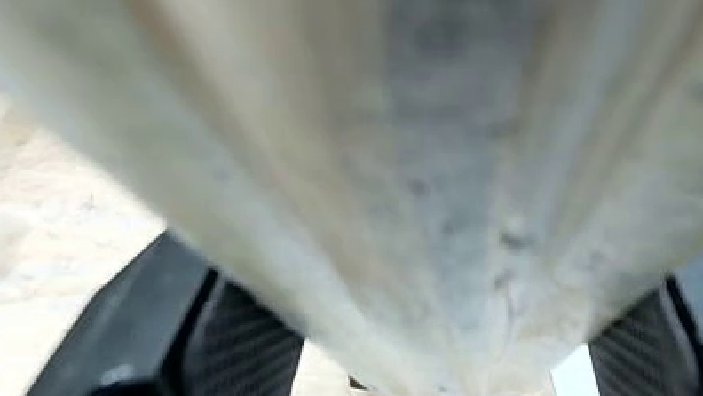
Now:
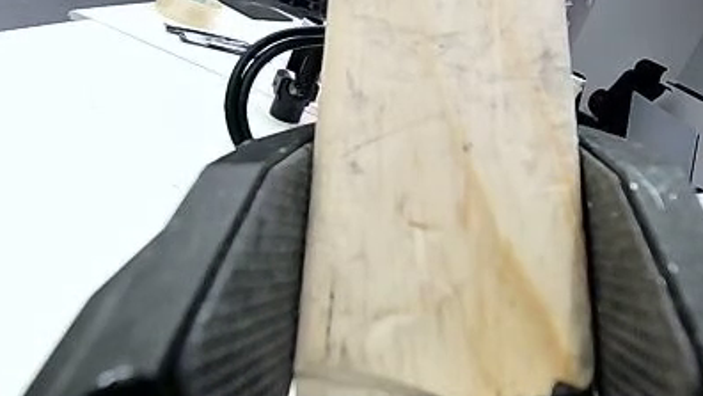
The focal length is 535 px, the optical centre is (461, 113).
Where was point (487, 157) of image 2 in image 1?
moved
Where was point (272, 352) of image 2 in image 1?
on the gripper
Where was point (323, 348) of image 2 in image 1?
moved
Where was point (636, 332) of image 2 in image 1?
on the gripper
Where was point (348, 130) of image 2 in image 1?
moved
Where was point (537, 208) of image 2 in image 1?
moved
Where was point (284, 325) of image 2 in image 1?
on the gripper
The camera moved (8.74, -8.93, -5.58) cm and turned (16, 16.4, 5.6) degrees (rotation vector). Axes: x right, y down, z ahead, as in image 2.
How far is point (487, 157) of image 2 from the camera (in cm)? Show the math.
In image 1: it moved, so can't triangulate
Estimated depth ≈ 8.3 cm
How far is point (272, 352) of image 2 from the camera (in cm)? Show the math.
In image 1: it moves with the camera, so can't triangulate
Estimated depth ≈ 6.9 cm
